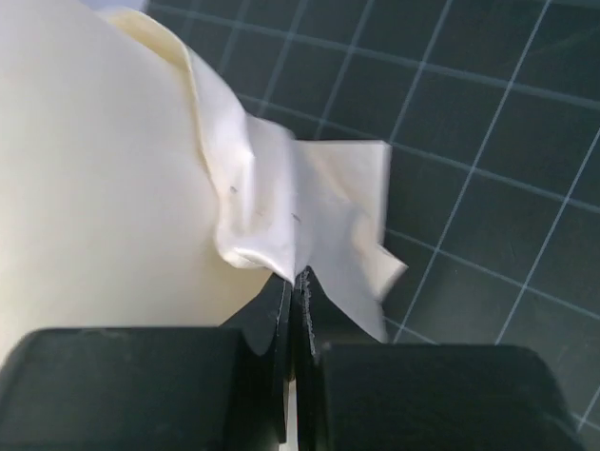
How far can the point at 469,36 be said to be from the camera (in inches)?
18.23

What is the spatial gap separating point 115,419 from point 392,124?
51.1 centimetres

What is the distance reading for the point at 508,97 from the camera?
1.455 feet

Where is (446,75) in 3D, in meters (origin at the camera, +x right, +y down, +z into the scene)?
(0.187, -0.192, 0.473)

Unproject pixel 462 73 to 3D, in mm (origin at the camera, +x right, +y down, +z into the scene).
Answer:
(205, -191, 465)

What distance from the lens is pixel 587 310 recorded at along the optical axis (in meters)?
0.404

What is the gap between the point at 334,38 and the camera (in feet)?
1.757

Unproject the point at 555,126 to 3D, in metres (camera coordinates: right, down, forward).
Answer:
(0.294, -0.114, 0.423)

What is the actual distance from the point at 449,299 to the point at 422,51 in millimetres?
321

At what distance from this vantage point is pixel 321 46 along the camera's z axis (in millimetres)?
543

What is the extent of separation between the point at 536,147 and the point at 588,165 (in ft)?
0.179

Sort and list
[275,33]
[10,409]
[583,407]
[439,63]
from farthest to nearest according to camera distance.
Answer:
1. [275,33]
2. [439,63]
3. [583,407]
4. [10,409]

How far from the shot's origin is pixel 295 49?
56.0 cm

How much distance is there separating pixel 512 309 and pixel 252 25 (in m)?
0.555

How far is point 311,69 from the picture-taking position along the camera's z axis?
0.548 m

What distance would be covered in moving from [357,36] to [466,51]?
5.88 inches

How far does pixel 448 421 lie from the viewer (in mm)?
30

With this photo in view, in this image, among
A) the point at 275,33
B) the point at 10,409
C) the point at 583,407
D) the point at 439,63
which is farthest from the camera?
the point at 275,33

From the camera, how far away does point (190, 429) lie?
0.029m

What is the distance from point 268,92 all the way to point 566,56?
38.6 centimetres

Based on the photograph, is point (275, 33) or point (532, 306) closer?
point (532, 306)

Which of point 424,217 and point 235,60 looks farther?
point 235,60
